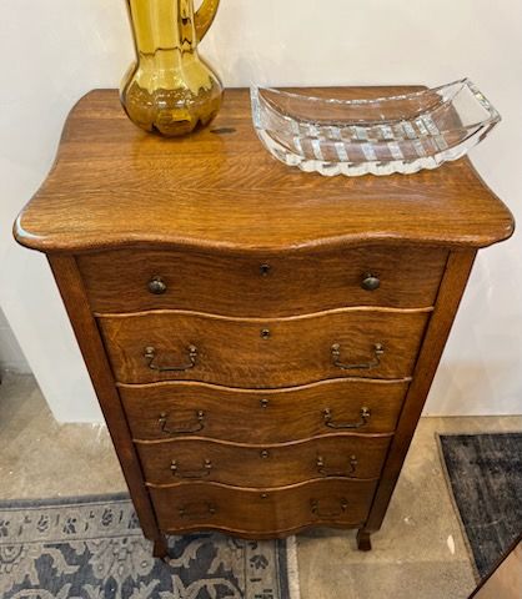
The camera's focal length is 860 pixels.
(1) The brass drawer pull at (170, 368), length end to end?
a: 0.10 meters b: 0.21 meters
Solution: a
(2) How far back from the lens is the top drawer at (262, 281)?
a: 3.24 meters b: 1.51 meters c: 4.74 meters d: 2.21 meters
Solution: b
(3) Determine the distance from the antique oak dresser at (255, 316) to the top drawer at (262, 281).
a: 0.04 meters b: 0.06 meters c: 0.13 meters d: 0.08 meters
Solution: d
